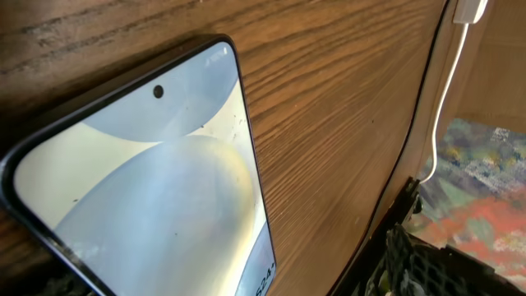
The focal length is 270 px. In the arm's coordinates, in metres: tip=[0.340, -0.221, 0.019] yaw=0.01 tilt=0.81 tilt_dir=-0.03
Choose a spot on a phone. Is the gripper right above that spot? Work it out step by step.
Phone: pixel (132, 187)
Spot straight below the gripper: (215, 208)
Gap right in the image ~ -0.029 m
Gap up in the image ~ 0.026 m
Image right, in the arm's axes = (cos(yaw), sin(yaw)) = (cos(0.01), sin(0.01)) = (1.000, 0.010)
Image up, in the arm's axes = (-sin(yaw), cos(yaw)) = (-0.010, 1.000)
Move = gap right * image right + gap up * image up = -0.029 * (1.000, 0.010) + 0.026 * (-0.010, 1.000) = (-0.029, 0.026) m
Target = tip + move = (0.340, -0.221) + (-0.029, 0.026) = (0.311, -0.195) m
Distance to move = sqrt((-0.029)**2 + 0.026**2) = 0.039 m
Lined up (within 0.02 m)? 0.039 >= 0.02, so no
